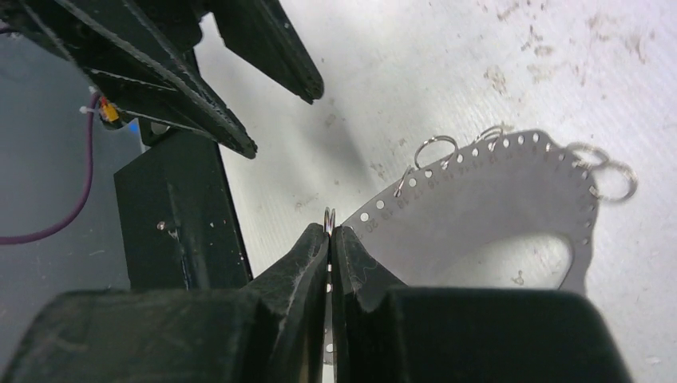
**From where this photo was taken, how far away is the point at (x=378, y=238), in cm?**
24.2 cm

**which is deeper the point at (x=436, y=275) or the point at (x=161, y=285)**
the point at (x=161, y=285)

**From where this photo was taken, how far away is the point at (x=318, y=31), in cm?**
30.2 cm

